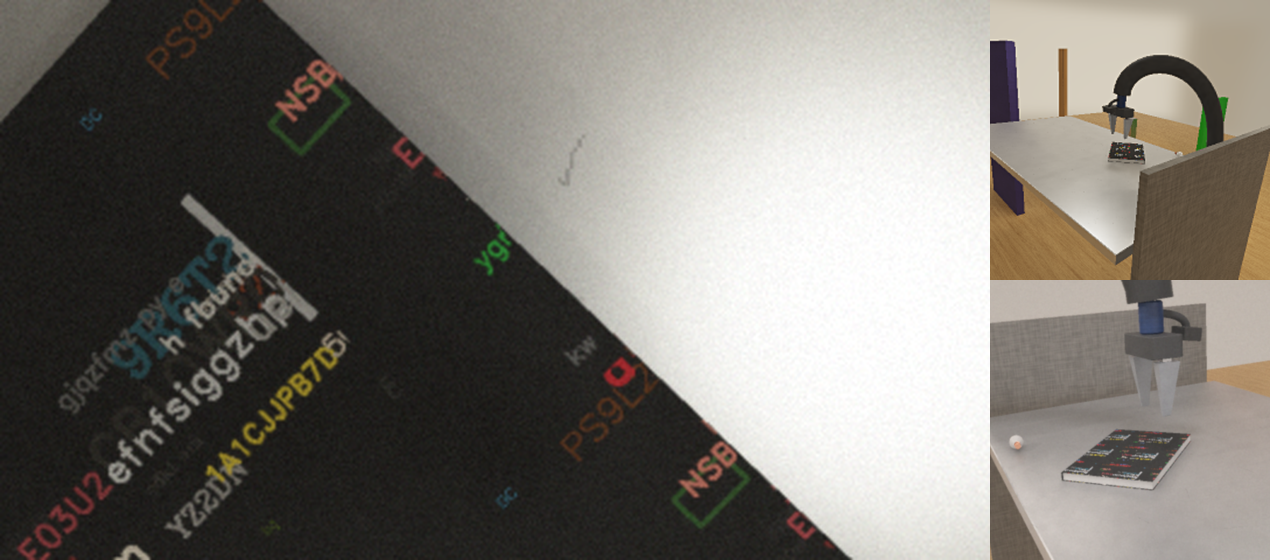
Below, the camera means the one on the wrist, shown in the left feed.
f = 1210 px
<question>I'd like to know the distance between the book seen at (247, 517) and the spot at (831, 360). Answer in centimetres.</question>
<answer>10.1cm</answer>
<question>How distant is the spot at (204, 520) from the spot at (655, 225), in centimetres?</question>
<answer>8.7cm</answer>
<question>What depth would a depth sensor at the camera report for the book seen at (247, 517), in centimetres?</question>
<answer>19.0cm</answer>
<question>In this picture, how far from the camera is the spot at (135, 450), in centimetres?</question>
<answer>18.8cm</answer>
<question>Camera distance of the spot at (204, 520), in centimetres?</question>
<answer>19.0cm</answer>
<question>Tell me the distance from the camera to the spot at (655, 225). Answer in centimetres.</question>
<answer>20.2cm</answer>
